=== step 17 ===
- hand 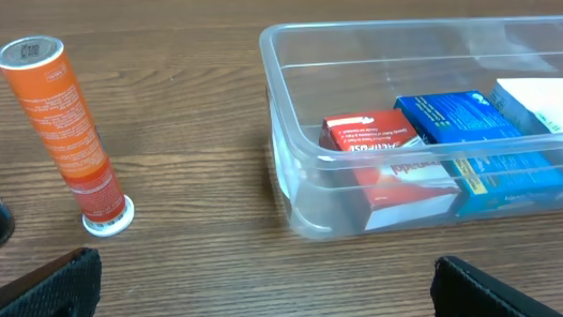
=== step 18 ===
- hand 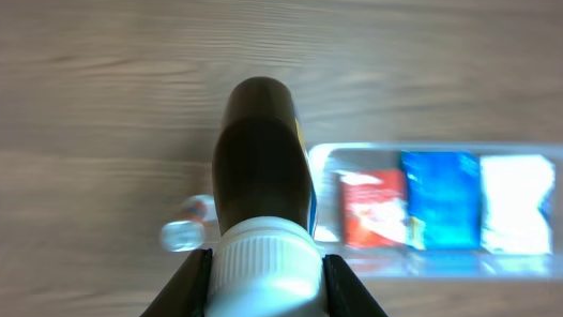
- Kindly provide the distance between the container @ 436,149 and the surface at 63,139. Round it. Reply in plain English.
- As the crow flies, the container @ 436,149 to the surface at 63,139 is 46 centimetres.
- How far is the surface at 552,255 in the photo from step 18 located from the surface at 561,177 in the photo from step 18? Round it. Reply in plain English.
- In the real scene, the surface at 552,255 in the photo from step 18 and the surface at 561,177 in the photo from step 18 are separated by 10 centimetres, point to point.
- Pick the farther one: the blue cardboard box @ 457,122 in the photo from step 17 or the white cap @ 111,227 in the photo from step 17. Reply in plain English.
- When the blue cardboard box @ 457,122 in the photo from step 17 and the white cap @ 111,227 in the photo from step 17 are compared by camera distance, the farther is the blue cardboard box.
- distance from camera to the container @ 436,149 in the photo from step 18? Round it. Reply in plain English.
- The range from the camera to the container @ 436,149 in the photo from step 18 is 46 centimetres.
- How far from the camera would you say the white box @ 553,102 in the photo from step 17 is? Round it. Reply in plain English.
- From where the picture was taken, the white box @ 553,102 in the photo from step 17 is about 30 centimetres away.
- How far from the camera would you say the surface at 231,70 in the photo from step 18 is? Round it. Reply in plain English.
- The z-distance from the camera to the surface at 231,70 in the photo from step 18 is 43 centimetres.
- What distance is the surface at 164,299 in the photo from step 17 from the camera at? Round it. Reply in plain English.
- The estimated depth of the surface at 164,299 in the photo from step 17 from the camera is 21 centimetres.
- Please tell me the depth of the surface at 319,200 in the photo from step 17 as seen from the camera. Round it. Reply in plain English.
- The depth of the surface at 319,200 in the photo from step 17 is 21 centimetres.
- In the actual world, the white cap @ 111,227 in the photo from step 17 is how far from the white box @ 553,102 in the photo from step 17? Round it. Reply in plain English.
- Measured in 3D, the distance from the white cap @ 111,227 in the photo from step 17 to the white box @ 553,102 in the photo from step 17 is 36 centimetres.
